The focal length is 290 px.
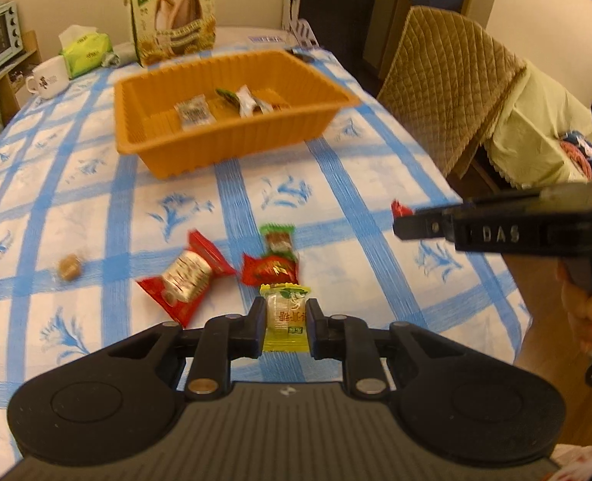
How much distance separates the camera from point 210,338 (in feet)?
0.27

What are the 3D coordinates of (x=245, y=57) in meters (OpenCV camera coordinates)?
(-0.077, -0.286, 0.377)

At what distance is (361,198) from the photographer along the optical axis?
0.30 meters

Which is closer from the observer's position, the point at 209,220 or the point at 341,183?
the point at 209,220

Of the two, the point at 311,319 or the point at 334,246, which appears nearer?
the point at 311,319

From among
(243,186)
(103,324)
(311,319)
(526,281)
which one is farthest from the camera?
(526,281)

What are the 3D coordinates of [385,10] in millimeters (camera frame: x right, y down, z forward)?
(874, -2181, 1970)

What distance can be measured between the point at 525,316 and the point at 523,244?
0.708ft

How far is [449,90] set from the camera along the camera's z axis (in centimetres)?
66.2

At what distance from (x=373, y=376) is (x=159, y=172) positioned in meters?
0.28

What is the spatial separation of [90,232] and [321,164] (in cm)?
26.5

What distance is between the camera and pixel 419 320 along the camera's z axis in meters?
0.23

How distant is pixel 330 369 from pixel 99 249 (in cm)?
22.9

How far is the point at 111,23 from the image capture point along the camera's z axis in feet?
2.62

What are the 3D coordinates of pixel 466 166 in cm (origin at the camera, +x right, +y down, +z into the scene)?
(54.8, -23.3, 77.7)

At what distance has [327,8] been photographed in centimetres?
78.3

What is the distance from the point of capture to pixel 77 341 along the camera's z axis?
0.562 ft

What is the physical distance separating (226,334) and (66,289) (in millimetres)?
214

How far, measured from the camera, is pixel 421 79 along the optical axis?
738mm

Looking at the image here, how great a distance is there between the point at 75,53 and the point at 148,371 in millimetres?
792

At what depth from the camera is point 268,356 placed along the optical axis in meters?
0.20

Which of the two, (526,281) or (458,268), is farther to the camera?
(526,281)

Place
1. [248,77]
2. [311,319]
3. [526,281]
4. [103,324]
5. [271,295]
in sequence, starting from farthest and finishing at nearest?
[526,281] → [248,77] → [103,324] → [271,295] → [311,319]
